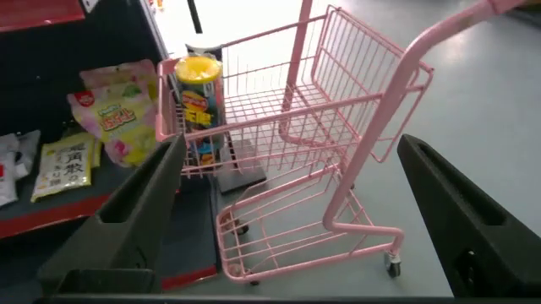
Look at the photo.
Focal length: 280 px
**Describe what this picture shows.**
A pink wire shopping cart holding a yellow-lidded container stands on a grey floor beside dark shelves of packaged goods, with black gripper parts at the edges of the view.

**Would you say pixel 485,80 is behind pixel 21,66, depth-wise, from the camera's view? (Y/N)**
Y

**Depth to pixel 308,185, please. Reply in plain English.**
It's about 122.6 cm away.

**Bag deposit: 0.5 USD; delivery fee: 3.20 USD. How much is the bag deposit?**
0.5 USD

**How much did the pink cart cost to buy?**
The photo can't tell us what the cart cost.

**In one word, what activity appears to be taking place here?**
Shopping

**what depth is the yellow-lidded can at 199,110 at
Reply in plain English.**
Estimated at 44.9 cm.

